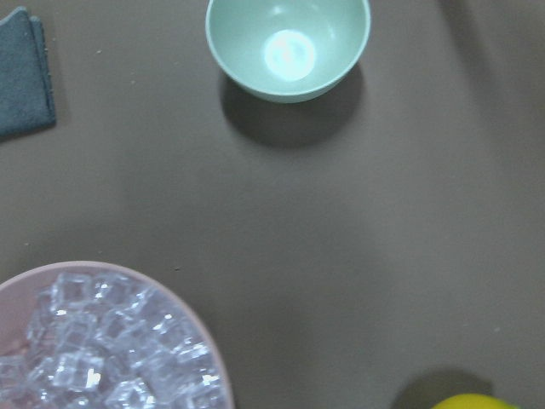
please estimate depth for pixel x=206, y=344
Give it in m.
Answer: 0.241 m.
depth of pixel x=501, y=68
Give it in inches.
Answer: 14.3 in.
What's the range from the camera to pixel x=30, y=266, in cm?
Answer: 35.4 cm.
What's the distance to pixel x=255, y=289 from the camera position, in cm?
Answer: 33.8 cm.
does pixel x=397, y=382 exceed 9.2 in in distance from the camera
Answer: Yes.
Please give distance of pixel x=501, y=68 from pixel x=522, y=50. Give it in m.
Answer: 0.028 m.
